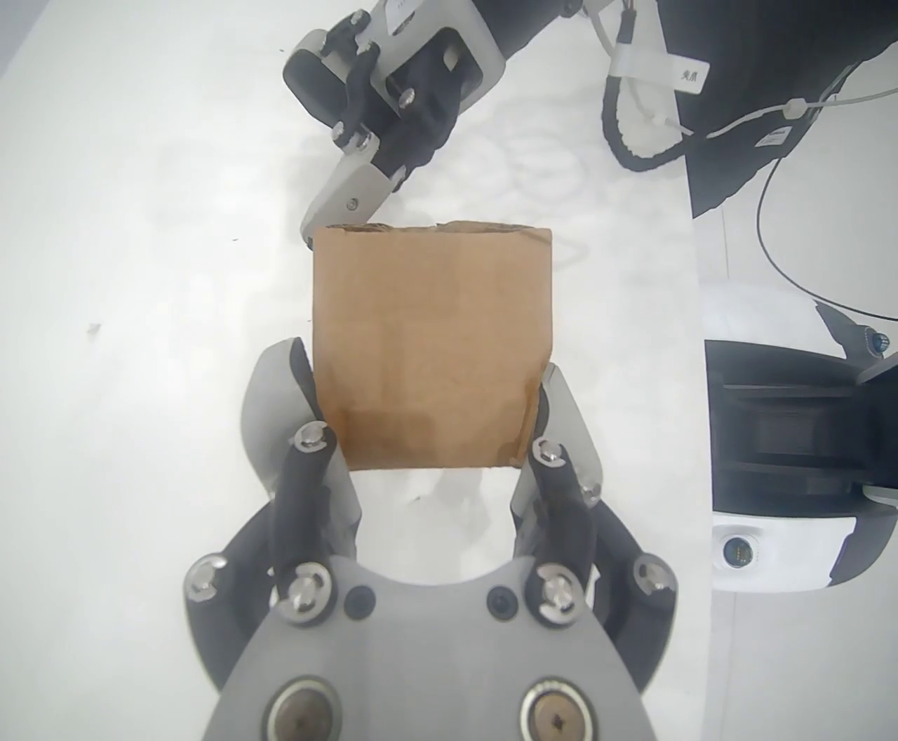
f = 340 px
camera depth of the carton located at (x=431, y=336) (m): 0.117
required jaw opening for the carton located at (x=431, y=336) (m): 0.085
